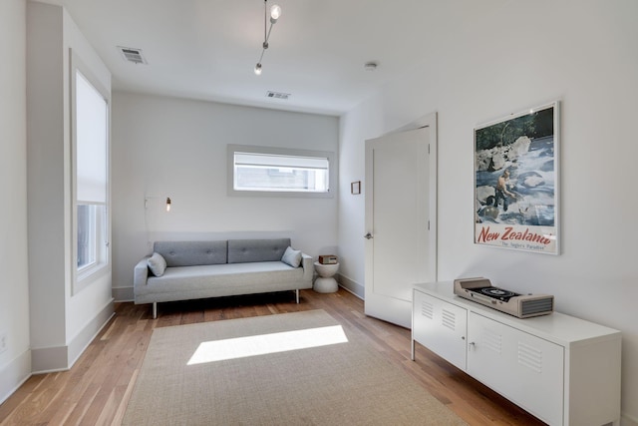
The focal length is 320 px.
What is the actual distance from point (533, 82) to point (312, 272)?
122 inches

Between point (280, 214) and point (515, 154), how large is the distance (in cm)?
339

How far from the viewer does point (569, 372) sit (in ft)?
4.98

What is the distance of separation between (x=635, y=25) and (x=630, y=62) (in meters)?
0.18

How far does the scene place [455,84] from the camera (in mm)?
2828

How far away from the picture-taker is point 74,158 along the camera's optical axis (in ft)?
8.62

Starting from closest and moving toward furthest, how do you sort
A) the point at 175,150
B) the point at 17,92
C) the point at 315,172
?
1. the point at 17,92
2. the point at 175,150
3. the point at 315,172

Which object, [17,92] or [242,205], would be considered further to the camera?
[242,205]

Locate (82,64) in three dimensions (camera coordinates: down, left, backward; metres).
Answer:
(-1.30, 2.08, -2.76)

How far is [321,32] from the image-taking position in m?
2.70

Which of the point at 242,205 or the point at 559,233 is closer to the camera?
the point at 559,233

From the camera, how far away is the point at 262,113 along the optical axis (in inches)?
190

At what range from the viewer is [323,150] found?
203 inches

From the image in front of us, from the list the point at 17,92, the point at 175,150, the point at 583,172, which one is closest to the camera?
the point at 583,172

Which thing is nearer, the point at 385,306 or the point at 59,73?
the point at 59,73

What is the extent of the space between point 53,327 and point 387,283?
3030 millimetres

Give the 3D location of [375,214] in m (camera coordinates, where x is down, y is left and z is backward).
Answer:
(0.02, -0.66, -3.71)

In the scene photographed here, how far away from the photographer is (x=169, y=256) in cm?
421

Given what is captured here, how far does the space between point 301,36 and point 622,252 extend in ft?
8.92

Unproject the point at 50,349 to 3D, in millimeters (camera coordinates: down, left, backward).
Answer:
(1036, 2037, -2391)

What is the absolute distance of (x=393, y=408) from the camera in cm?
197

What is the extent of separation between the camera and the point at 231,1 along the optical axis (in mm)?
2297

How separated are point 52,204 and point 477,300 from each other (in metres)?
3.19
